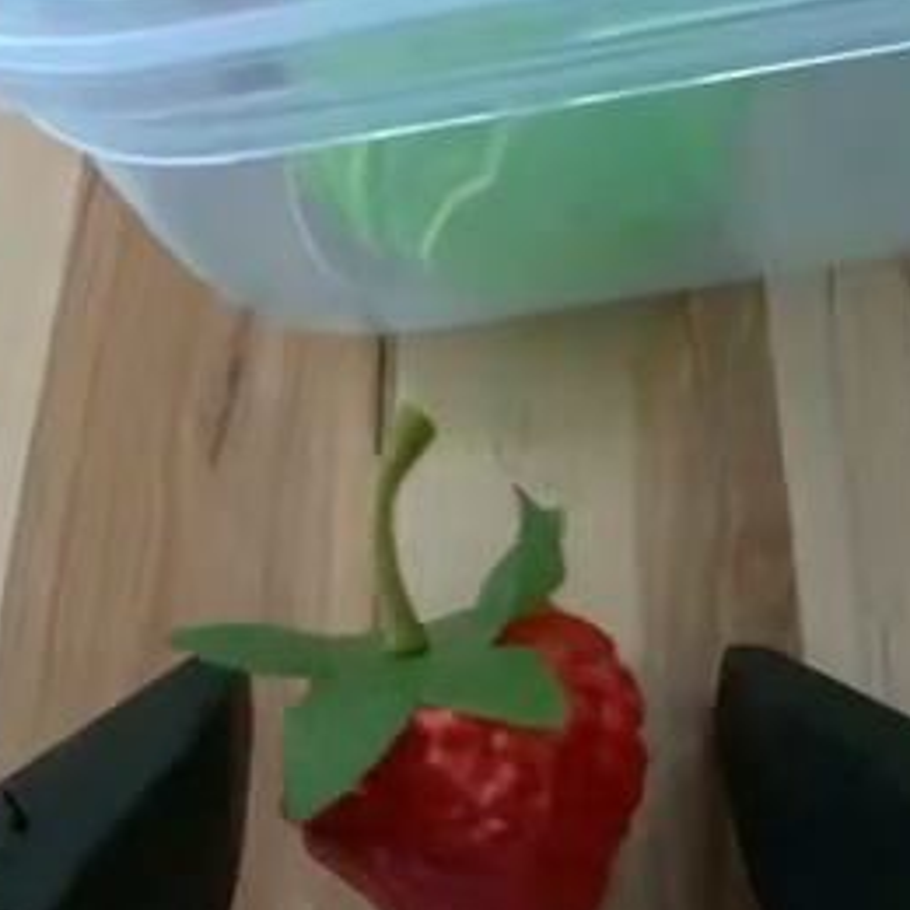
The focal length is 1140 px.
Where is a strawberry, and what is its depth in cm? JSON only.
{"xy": [460, 729], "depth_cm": 9.1}
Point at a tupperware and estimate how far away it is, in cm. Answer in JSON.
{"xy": [670, 78], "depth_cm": 8.4}
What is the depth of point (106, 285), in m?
0.14
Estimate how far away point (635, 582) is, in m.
0.12
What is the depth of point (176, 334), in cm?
14.0
